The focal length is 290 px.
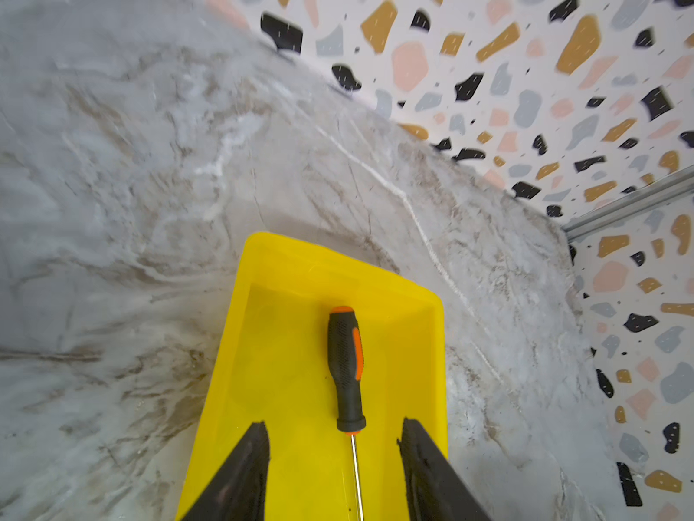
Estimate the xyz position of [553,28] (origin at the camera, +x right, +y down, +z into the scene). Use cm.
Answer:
(24.8, -26.0, 37.4)

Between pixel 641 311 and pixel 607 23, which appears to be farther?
pixel 641 311

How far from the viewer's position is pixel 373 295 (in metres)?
0.268

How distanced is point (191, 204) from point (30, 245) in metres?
0.110

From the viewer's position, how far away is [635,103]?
0.436 m

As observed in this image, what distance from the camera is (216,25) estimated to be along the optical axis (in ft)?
1.157

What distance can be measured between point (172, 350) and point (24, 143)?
18.6cm

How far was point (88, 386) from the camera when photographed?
18.7 centimetres

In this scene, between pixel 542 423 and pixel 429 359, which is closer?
pixel 429 359

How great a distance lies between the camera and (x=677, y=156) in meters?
0.499

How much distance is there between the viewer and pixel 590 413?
1.466 feet

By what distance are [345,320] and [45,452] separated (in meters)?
0.215

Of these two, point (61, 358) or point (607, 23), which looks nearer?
point (61, 358)

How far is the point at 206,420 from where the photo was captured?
154 mm

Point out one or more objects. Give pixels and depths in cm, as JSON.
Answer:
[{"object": "yellow bin", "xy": [286, 257], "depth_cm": 22.5}, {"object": "screwdriver", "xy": [345, 369], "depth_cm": 24.5}]

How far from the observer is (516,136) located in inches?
19.51

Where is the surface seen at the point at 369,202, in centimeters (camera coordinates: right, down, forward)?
(2.7, -6.6, 37.2)

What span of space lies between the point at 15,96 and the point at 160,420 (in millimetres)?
262
